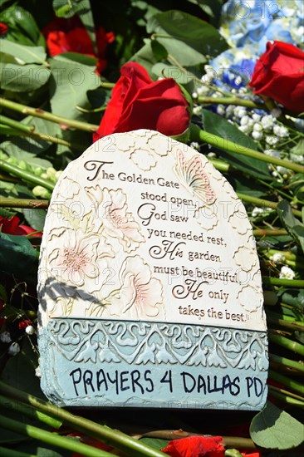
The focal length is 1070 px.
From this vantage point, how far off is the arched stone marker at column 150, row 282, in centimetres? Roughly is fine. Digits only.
67
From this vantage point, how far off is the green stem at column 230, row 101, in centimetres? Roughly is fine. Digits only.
86
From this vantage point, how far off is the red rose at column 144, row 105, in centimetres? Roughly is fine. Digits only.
75
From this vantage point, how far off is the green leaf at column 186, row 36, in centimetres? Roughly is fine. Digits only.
93
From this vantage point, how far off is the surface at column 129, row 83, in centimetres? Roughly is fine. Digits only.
76
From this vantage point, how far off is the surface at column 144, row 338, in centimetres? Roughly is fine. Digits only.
66
